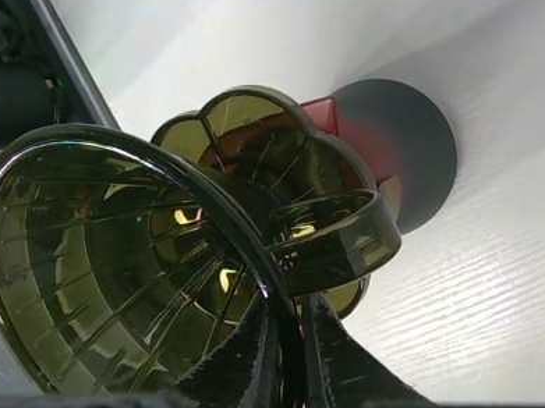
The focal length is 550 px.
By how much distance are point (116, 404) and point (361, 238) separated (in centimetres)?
10.1

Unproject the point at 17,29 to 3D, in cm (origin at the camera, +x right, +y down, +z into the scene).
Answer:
(-19.1, -13.0, 42.2)

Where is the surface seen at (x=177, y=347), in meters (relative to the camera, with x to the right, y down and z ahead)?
(-0.033, 0.051, 0.191)

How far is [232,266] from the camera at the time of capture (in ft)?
0.625

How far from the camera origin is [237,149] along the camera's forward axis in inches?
6.81

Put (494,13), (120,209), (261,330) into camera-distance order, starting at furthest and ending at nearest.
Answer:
(494,13) → (120,209) → (261,330)

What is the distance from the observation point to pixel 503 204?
0.288m

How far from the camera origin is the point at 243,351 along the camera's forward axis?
9.4 centimetres

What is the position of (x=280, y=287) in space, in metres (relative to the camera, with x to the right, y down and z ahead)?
(0.002, 0.018, 0.118)

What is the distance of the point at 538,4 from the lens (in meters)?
0.259

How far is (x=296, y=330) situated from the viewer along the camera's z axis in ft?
0.345

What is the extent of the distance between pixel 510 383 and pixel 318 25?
0.779 feet

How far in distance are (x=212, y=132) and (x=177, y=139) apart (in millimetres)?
14

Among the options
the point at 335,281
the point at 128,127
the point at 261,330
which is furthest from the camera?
the point at 128,127

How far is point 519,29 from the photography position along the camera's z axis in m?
0.265

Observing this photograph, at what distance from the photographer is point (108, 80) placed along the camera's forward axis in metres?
0.409

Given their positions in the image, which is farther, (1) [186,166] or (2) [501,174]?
(2) [501,174]

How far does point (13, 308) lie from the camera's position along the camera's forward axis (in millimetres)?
172

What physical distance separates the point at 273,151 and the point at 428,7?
0.167m

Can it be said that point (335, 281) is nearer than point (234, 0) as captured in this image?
Yes

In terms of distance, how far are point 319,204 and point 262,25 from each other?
0.220 metres

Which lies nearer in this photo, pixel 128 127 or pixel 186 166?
pixel 186 166

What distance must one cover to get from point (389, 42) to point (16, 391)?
527mm
